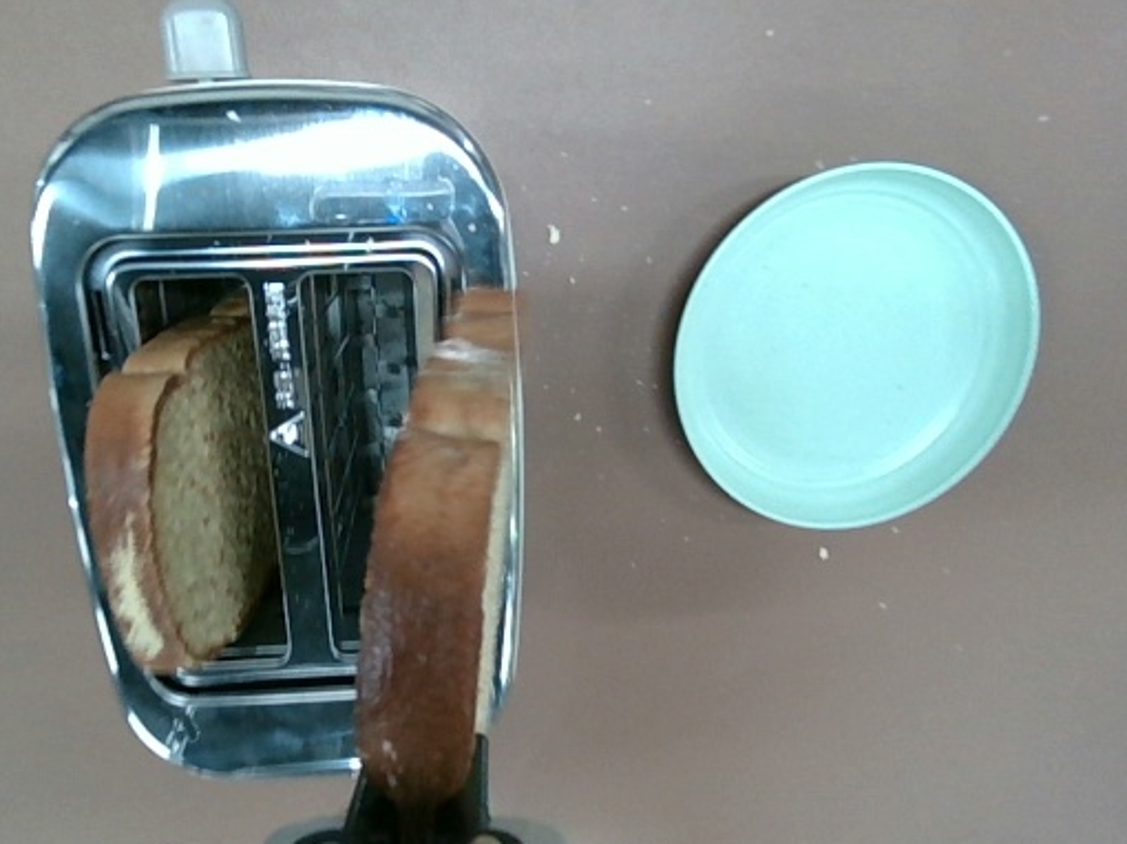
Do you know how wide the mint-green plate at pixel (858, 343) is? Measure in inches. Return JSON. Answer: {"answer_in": 7.8}
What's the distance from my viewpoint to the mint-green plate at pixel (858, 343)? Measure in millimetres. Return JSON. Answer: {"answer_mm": 470}
